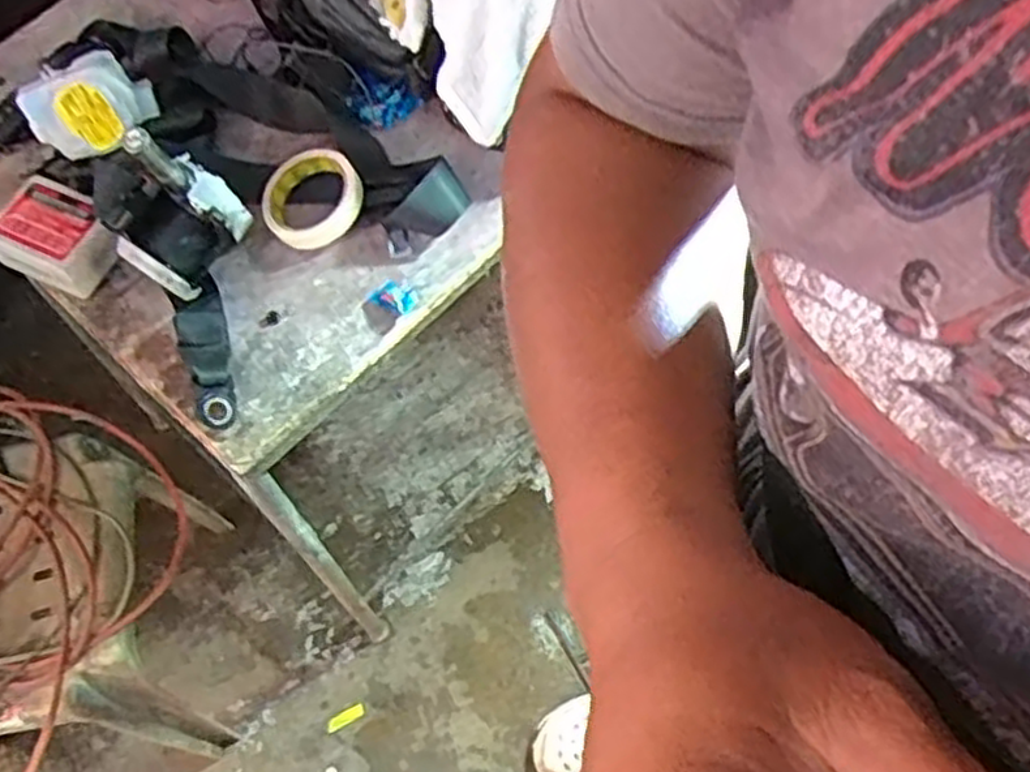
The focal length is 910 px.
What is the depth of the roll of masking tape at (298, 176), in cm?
88.3
